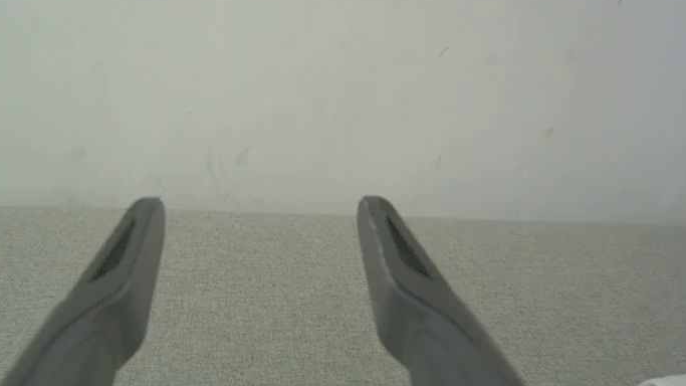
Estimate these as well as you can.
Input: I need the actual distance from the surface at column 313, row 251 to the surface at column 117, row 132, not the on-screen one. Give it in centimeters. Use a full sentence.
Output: The estimated distance from the surface at column 117, row 132 to the surface at column 313, row 251 is 32.2 cm.
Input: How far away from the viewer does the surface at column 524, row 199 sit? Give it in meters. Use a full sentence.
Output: The distance between the lens and the surface at column 524, row 199 is 0.685 m.
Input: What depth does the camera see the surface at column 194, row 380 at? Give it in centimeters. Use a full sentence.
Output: From the lens, the surface at column 194, row 380 is about 25.7 cm away.
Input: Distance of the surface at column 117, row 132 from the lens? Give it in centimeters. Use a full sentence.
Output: The estimated depth of the surface at column 117, row 132 from the camera is 55.6 cm.
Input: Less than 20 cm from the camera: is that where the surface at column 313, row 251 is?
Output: nope
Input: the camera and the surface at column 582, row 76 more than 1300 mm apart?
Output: nope
